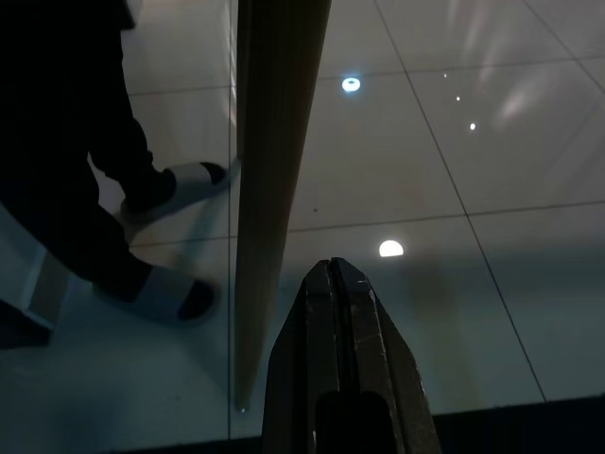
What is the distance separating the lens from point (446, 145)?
37.77 inches

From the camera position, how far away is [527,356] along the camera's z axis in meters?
0.688

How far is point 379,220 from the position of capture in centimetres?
84.6

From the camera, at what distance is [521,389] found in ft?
2.156

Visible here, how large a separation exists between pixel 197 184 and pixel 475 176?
66.6cm

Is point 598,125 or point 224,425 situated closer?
point 224,425

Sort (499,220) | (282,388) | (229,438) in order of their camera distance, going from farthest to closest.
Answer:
(499,220)
(229,438)
(282,388)

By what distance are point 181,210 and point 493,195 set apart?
2.393 feet

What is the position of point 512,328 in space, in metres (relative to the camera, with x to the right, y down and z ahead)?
(0.403, 0.190, 0.719)

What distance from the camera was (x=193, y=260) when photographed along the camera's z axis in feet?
2.624

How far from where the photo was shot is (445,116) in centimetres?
101.3

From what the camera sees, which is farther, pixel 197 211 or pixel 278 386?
pixel 197 211

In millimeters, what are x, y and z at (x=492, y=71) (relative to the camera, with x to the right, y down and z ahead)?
(564, -473, 1114)

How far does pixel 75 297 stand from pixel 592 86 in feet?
4.756

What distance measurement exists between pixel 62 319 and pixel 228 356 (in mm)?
340

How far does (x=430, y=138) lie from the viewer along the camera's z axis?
3.186 ft

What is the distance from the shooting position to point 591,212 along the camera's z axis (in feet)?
2.836

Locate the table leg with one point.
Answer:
(269, 189)
